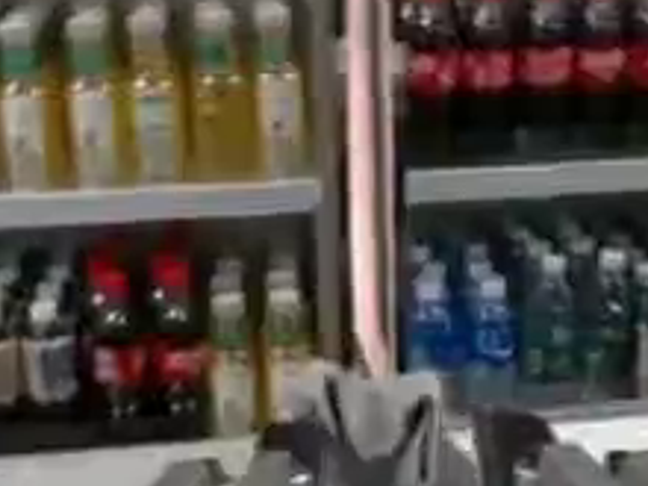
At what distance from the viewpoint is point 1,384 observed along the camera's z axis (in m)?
1.195

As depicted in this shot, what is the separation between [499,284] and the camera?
124.0cm

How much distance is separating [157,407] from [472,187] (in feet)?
1.573

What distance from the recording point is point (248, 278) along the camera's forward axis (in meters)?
1.314

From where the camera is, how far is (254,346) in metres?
1.238

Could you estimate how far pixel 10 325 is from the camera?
3.912ft

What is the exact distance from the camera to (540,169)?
45.92 inches

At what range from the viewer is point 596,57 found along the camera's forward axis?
3.846ft

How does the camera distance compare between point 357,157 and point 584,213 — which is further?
point 584,213

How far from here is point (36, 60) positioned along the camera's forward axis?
112.5cm

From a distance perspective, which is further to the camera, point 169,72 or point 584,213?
point 584,213

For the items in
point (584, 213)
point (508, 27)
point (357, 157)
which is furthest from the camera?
point (584, 213)

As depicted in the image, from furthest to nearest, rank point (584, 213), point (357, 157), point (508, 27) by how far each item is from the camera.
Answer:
point (584, 213) > point (508, 27) > point (357, 157)

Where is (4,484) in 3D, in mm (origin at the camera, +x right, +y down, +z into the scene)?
(-133, 101, 418)

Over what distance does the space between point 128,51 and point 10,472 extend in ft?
2.640

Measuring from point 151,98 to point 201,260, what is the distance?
269 mm

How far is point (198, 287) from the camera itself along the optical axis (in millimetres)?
1280

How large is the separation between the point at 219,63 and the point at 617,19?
48.6 cm

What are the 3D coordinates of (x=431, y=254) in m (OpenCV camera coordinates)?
(0.152, 0.016, 1.359)

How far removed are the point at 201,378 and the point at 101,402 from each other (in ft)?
0.425

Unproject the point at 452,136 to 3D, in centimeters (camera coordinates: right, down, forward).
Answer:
(16.1, -13.2, 120.4)

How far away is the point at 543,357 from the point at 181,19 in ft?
2.059

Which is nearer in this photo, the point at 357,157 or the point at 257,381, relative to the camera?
the point at 357,157
